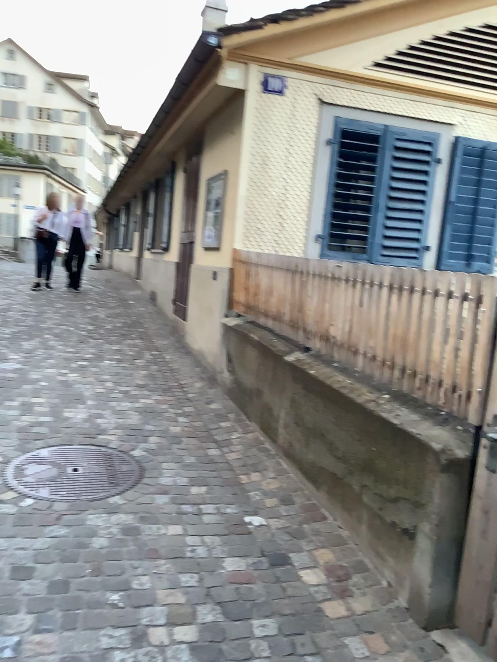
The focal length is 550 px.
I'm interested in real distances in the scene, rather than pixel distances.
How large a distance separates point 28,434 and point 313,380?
5.93 ft

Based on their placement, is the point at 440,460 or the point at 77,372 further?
the point at 77,372

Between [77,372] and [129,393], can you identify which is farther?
[77,372]

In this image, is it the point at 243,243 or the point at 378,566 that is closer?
the point at 378,566

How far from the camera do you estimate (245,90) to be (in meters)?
4.90

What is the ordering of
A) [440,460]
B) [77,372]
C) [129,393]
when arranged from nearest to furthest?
1. [440,460]
2. [129,393]
3. [77,372]

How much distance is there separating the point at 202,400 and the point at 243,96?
2704mm

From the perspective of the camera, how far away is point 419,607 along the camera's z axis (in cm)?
215

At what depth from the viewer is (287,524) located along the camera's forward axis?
272cm

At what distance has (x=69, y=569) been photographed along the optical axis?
219 centimetres

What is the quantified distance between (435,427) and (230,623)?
1077 millimetres

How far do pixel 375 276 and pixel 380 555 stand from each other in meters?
1.30

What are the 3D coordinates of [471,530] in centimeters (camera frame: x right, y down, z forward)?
(83, 76, 204)

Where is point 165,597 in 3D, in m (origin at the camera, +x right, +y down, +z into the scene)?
(-0.31, 1.04, 2.09)

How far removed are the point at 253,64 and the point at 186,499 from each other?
149 inches

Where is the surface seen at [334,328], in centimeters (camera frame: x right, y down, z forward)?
(50, 3, 316)

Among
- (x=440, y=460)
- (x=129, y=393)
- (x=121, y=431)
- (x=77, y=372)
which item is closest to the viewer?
(x=440, y=460)

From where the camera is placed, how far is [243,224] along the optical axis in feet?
16.0

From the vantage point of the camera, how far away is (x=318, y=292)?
11.0 feet

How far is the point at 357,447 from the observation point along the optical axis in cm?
266

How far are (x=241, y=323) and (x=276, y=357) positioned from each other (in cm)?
95

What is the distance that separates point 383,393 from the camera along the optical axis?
264 centimetres

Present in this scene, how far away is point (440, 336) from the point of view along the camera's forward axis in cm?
225
